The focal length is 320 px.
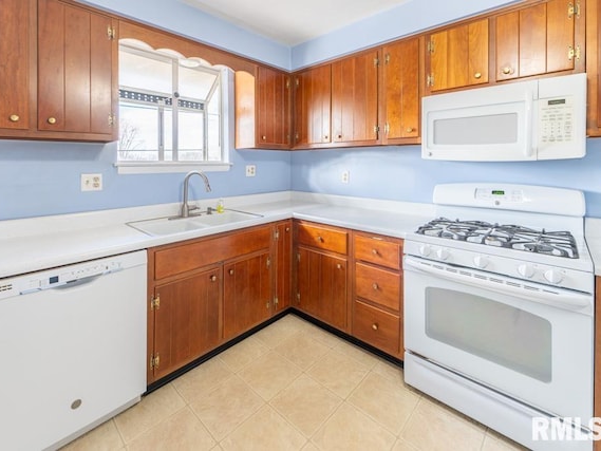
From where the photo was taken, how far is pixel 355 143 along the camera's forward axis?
259 centimetres

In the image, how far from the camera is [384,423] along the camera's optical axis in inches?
66.7

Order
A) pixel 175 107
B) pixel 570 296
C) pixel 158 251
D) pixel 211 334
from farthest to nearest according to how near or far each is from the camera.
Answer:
pixel 175 107
pixel 211 334
pixel 158 251
pixel 570 296

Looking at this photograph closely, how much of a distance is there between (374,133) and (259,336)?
5.88 ft

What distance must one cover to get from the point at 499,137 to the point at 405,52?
896 mm

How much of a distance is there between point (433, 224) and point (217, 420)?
1.69 meters

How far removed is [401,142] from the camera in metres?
2.32

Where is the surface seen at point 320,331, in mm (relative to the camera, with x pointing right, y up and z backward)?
(160, -852, -2619)

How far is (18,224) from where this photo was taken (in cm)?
174

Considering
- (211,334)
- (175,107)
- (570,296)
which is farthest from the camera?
(175,107)

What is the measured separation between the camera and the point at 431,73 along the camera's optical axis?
2.12m

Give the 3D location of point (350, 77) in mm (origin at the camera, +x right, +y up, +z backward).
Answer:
(392, 1174, -2582)

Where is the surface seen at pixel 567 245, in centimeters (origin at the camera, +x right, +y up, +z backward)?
(125, -9, -155)

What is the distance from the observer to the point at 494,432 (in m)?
1.64

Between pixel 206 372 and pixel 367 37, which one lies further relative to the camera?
pixel 367 37

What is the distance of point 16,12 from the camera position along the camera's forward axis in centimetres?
147

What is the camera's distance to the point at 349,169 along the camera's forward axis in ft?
9.75

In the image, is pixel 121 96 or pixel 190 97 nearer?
pixel 121 96

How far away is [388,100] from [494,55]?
26.6 inches

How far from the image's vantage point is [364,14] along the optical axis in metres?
2.43

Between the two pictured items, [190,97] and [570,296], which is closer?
[570,296]

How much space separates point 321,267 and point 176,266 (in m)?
1.10

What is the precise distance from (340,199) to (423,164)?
0.81 m
